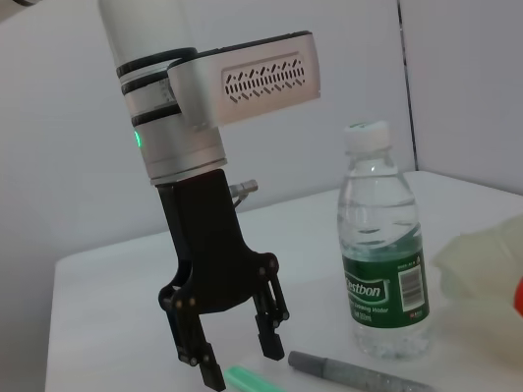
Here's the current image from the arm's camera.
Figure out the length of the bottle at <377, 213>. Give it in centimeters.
Around 18.0 centimeters.
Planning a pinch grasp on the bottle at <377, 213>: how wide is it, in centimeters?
Around 6.0 centimeters.
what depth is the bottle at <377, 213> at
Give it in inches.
Around 17.2 inches.
